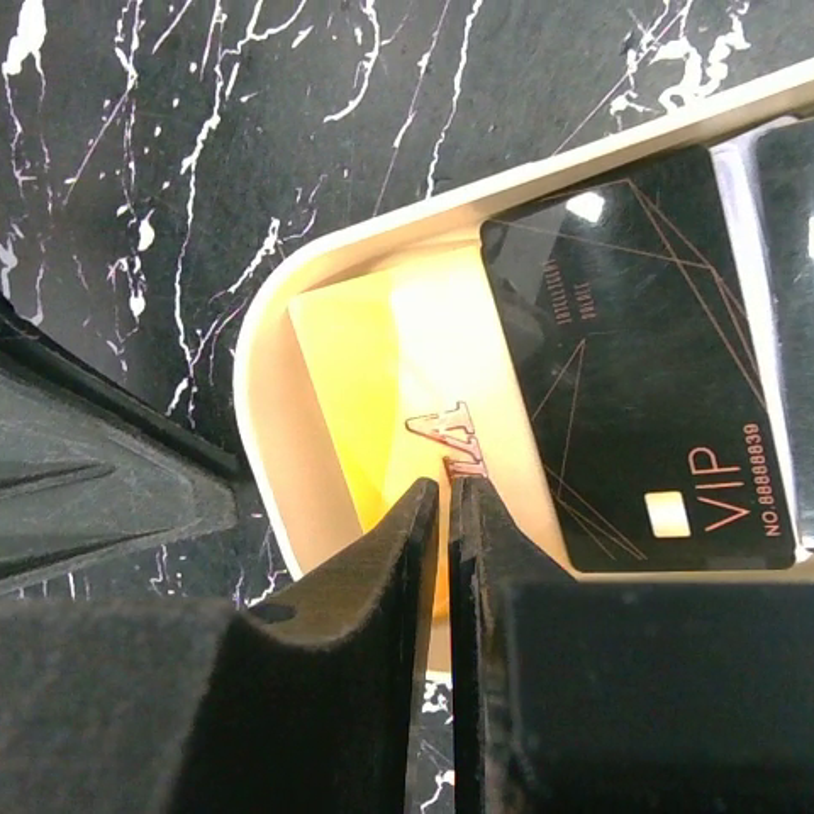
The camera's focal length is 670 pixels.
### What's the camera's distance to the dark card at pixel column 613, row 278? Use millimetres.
I'd say 139 millimetres.

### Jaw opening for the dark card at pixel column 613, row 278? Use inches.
It's about 2.0 inches across.

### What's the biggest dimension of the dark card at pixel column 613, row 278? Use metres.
close to 0.087 metres

